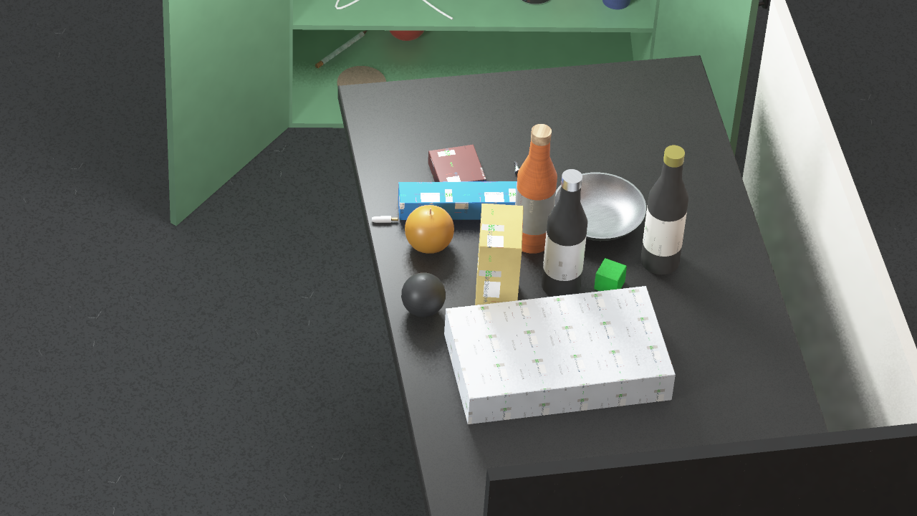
> If I'm looking through this camera, how far away is the surface at (534, 386)?
4.28 meters
> camera to the ball at (423, 294) distance pls
4.39 meters
> Check whether the plug at (383, 219) lies at a greater depth than the surface at (271, 33). (Y/N)
N
> I want to know how far the bowl at (610, 206) is from the camera.
4.62 meters
> Distance, the ball at (423, 294) to the surface at (600, 196)?
0.39 meters
> At what distance from the camera does the box at (499, 254) appear?
4.33 meters
